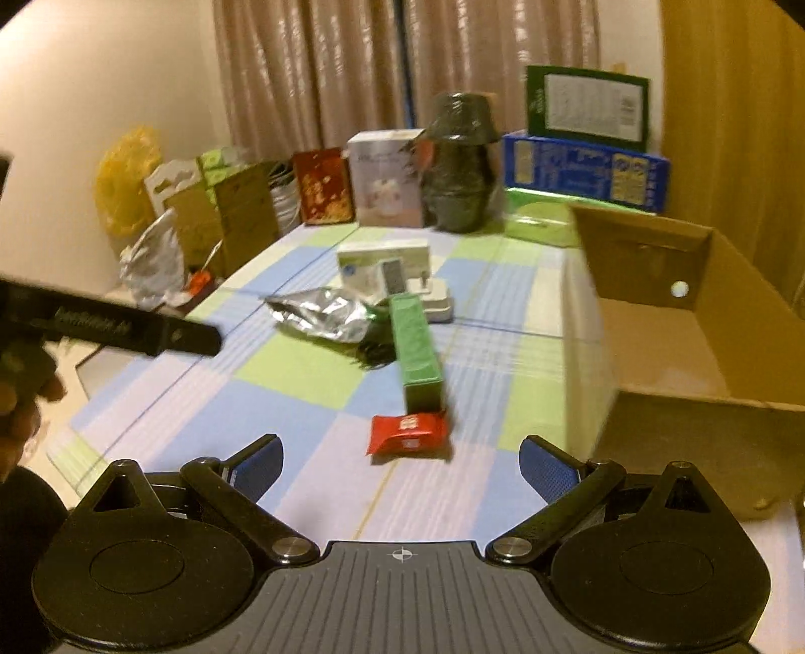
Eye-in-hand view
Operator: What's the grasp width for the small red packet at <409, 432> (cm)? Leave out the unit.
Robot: 2.9
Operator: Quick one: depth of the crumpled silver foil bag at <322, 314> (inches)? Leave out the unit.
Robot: 16.7
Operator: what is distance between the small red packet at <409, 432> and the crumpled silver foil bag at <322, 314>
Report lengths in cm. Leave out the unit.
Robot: 20.1
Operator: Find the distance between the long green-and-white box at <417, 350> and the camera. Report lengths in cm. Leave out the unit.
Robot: 30.7
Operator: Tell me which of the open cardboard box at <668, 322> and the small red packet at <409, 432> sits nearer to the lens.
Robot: small red packet
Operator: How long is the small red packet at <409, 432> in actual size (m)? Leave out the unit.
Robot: 0.059
